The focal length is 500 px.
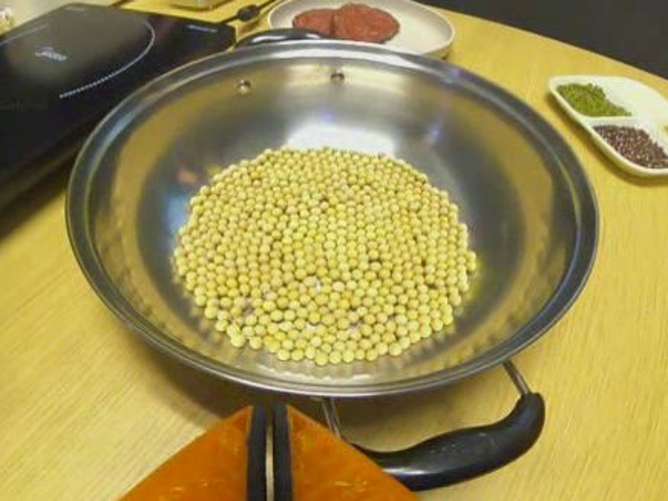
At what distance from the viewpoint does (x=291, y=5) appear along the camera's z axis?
1.714ft

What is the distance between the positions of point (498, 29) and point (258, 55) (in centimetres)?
43.8

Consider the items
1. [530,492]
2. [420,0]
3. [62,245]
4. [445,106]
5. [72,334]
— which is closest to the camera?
[530,492]

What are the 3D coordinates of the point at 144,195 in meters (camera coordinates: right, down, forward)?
(-0.109, -0.035, 0.267)

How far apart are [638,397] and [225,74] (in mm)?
344

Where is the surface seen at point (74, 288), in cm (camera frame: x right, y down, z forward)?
(-15.2, 2.8, 26.1)

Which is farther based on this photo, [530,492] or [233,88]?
[233,88]

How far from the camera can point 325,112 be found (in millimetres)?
334

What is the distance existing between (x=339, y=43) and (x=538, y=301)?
23.6 cm

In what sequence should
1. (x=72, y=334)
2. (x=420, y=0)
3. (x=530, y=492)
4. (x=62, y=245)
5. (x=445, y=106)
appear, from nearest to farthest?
(x=530, y=492) < (x=72, y=334) < (x=62, y=245) < (x=445, y=106) < (x=420, y=0)

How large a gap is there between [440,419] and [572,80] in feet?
1.407

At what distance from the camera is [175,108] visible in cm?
28.5

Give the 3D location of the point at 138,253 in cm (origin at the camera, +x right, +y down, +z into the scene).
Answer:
(-10.2, 0.3, 24.3)

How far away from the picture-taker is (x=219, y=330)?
0.243 meters

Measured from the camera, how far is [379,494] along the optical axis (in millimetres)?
103

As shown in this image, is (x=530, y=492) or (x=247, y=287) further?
(x=247, y=287)

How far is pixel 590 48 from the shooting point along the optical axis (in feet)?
1.915

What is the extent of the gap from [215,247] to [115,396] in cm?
11.0

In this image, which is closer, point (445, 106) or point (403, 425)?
point (403, 425)

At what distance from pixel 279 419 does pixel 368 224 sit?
17.8 centimetres

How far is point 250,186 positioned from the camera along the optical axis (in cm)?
30.8

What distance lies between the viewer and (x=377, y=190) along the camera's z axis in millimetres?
312

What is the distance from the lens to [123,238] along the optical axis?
23.8 centimetres
